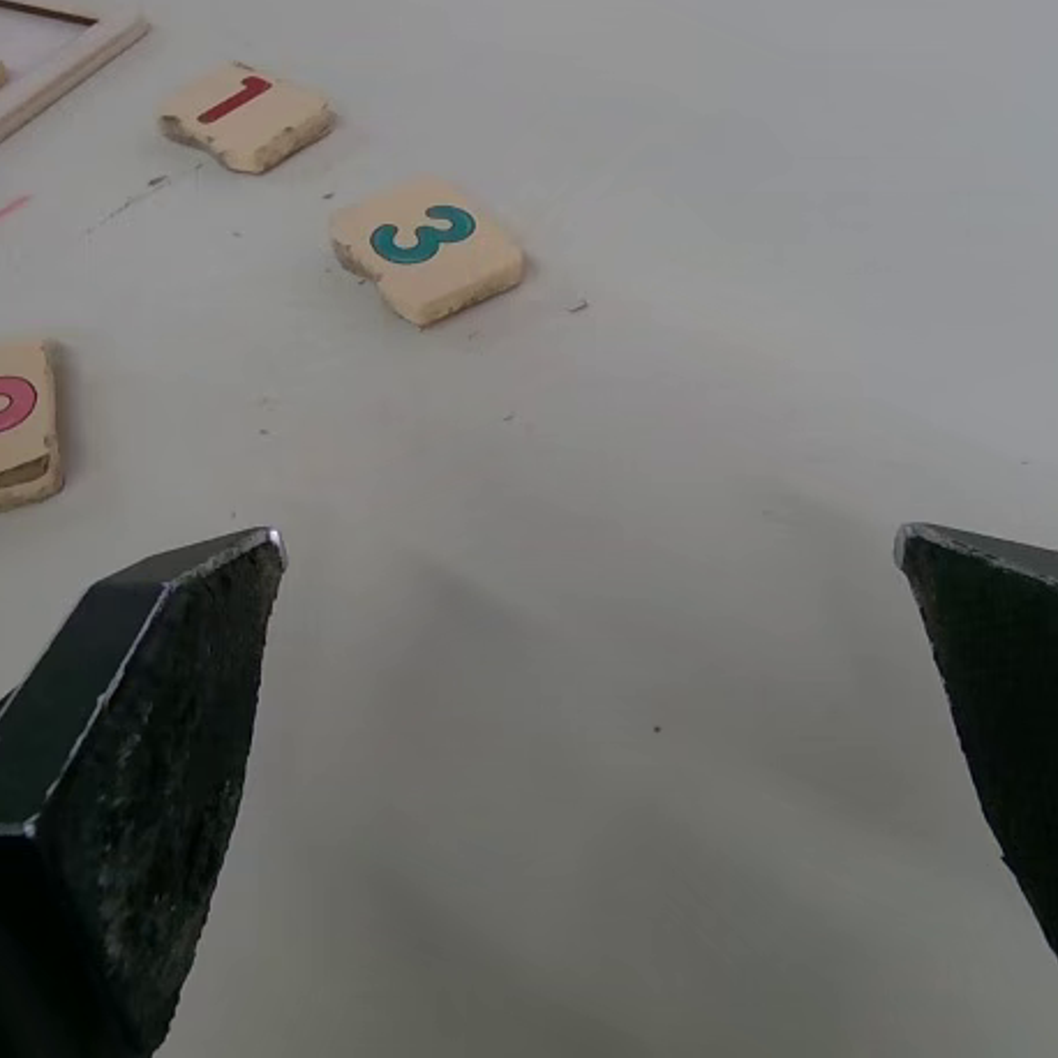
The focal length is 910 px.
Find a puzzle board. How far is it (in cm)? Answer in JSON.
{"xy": [49, 47], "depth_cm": 23.5}
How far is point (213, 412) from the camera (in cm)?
15.2
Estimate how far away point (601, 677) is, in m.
0.118
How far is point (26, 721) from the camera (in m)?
0.060
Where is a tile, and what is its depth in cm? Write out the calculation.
Position in the image: (419, 239)
Edge pixels: (365, 276), (491, 220)
Apparent size = sqrt((491 - 365)^2 + (276 - 220)^2) = 138 px
Physical size ≈ 2.8 cm
Distance from the camera = focal length * physical size / apparent size = 910 * 2.8 / 138 = 18.5 cm
